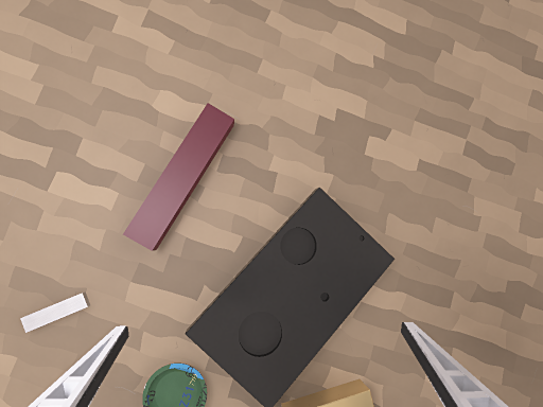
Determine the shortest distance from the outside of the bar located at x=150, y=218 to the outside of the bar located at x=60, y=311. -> roughly 2.9 in
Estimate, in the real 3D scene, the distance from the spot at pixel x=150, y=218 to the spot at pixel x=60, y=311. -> roughly 5.2 in
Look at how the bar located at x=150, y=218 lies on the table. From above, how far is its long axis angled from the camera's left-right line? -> roughly 60°
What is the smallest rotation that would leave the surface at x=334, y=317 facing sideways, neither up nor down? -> roughly 90°
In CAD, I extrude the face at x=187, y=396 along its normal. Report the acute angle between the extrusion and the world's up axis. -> roughly 0°
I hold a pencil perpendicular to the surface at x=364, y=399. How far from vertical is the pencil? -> roughly 1°
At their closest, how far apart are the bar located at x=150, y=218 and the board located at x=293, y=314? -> roughly 3.3 in
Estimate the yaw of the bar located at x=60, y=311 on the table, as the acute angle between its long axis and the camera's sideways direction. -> roughly 23°
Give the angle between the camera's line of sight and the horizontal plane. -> roughly 80°
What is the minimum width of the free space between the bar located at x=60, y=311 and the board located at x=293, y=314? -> roughly 4.1 in
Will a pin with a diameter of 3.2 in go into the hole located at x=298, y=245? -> no
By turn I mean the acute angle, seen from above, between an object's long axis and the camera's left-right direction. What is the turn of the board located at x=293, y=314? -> roughly 47°
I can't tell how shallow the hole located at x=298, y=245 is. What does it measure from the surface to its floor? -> roughly 0.3 in
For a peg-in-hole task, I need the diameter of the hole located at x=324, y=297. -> roughly 0.4 in
